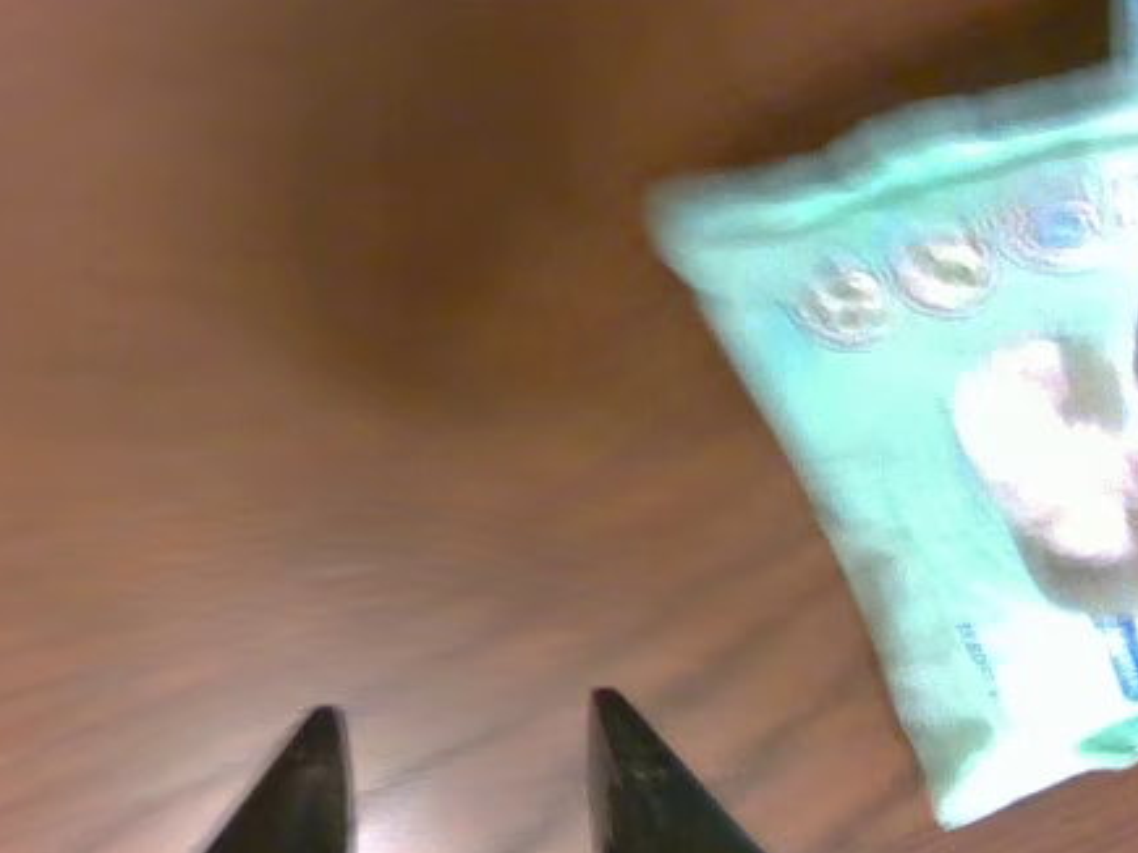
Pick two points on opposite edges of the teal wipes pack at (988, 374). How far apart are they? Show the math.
Actual size: about 13.9 cm
Endpoints: (907, 110), (1110, 767)
Size in pixels = sqrt((1110 - 907)^2 + (767 - 110)^2) = 688 px
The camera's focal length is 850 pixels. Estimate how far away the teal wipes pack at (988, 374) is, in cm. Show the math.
Depth = focal length * actual size / size in pixels = 850 * 13.9 / 688 = 17.2 cm
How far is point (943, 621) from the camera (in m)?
0.169
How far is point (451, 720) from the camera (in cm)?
18.0
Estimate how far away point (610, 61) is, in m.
0.171
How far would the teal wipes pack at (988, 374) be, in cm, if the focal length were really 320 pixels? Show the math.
Depth = focal length * actual size / size in pixels = 320 * 13.9 / 688 = 6.5 cm
